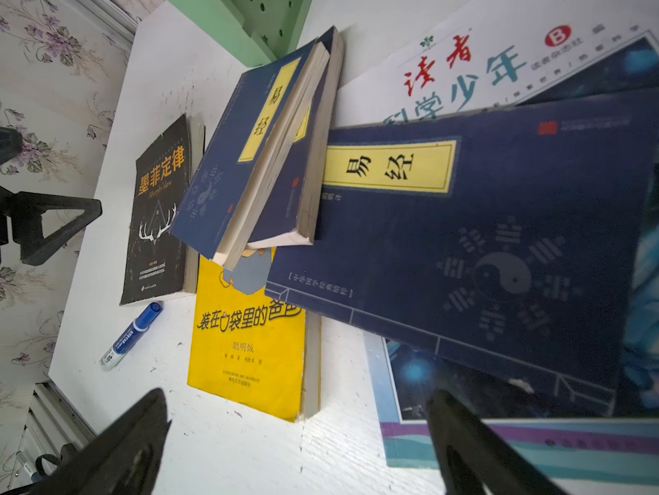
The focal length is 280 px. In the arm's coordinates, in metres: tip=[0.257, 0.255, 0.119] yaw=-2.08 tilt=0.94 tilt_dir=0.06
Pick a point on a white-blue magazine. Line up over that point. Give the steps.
White-blue magazine: pixel (590, 453)
Where the gripper would land: (387, 369)
Gap right in the image ≈ 0.086 m
Gap up in the image ≈ -0.027 m
Image right, in the arm's axes = (cos(yaw), sin(yaw)) = (cos(-2.08), sin(-2.08)) = (-0.487, -0.873)
Image up, in the arm's axes = (-sin(yaw), cos(yaw)) = (0.873, -0.487)
Move = gap right × image right + gap up × image up = 0.086 × (-0.487, -0.873) + (-0.027) × (0.873, -0.487) = (-0.065, -0.062) m
Goal = tip + move = (0.257, 0.255) + (-0.065, -0.062) = (0.192, 0.193) m
Length of the move = √((-0.065)² + (-0.062)²) = 0.090 m
Lined up already (within 0.02 m)? 0.090 ≥ 0.02, so no
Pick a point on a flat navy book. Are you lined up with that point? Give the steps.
Flat navy book: pixel (493, 239)
Where the gripper would land: (387, 369)
Gap right in the image ≈ 0.066 m
Gap up in the image ≈ 0.066 m
Image right, in the arm's axes = (cos(yaw), sin(yaw)) = (cos(-2.08), sin(-2.08)) = (-0.487, -0.873)
Image up, in the arm's axes = (-sin(yaw), cos(yaw)) = (0.873, -0.487)
Move = gap right × image right + gap up × image up = 0.066 × (-0.487, -0.873) + 0.066 × (0.873, -0.487) = (0.025, -0.090) m
Goal = tip + move = (0.257, 0.255) + (0.025, -0.090) = (0.282, 0.165) m
Length of the move = √(0.025² + (-0.090)²) = 0.093 m
Lined up (within 0.02 m)? 0.093 ≥ 0.02, so no
